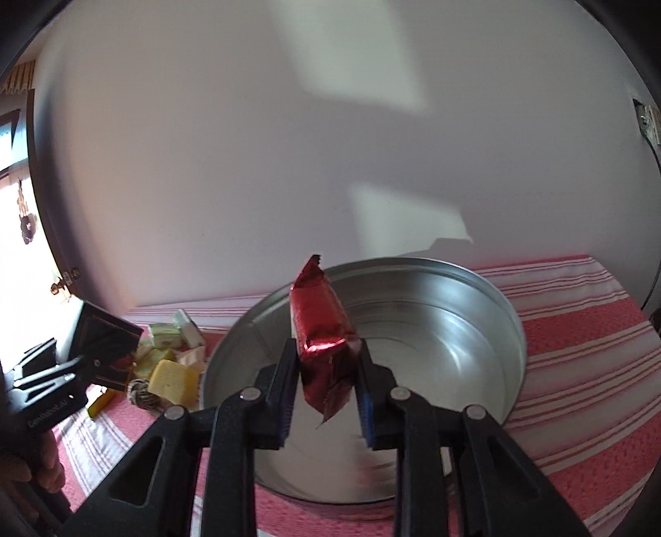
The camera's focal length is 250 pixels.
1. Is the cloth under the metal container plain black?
No, it isn't.
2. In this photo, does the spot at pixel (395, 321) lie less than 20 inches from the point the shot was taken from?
Yes.
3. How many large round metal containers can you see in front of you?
There is one large round metal container.
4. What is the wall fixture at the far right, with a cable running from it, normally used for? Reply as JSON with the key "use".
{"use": "supplying electrical power to plugged-in devices"}
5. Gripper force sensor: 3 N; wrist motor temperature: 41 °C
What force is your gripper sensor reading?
3 N
